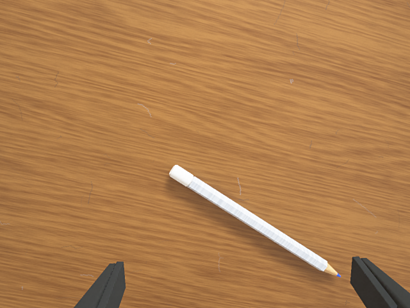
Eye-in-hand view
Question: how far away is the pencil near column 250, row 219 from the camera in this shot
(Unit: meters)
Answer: About 0.25 m from the camera.

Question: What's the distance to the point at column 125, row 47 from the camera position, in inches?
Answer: Maybe 9 in.

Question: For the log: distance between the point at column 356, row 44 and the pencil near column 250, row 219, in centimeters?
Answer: My estimate is 13 cm.

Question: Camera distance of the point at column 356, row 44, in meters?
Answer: 0.23 m.

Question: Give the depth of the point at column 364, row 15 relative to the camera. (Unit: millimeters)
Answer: The camera is 223 mm from the point at column 364, row 15.

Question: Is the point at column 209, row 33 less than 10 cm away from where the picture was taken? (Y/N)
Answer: N

